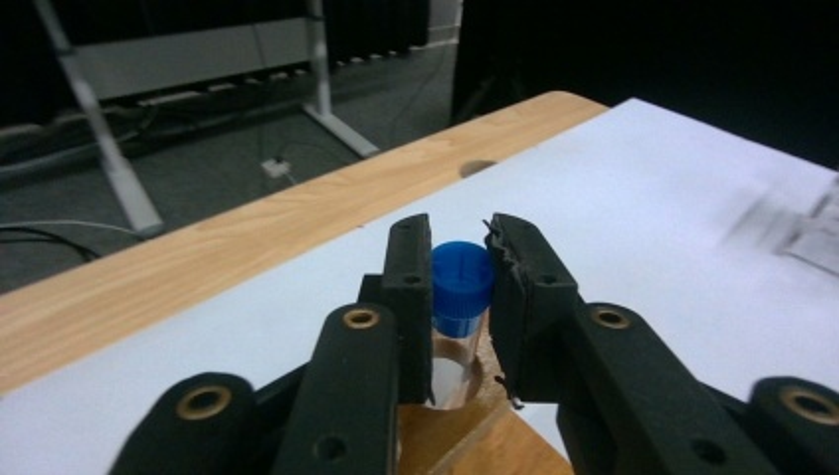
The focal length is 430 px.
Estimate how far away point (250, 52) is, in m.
1.468
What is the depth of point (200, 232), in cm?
31.2
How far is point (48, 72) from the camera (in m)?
1.516
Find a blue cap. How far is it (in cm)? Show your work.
Position in the image: (462, 266)
Opposite edges: (461, 242), (464, 335)
Size in pixels = sqrt((464 - 461)^2 + (335 - 242)^2) = 93 px
Physical size ≈ 2.1 cm
Depth = focal length * physical size / size in pixels = 430 * 2.1 / 93 = 9.7 cm
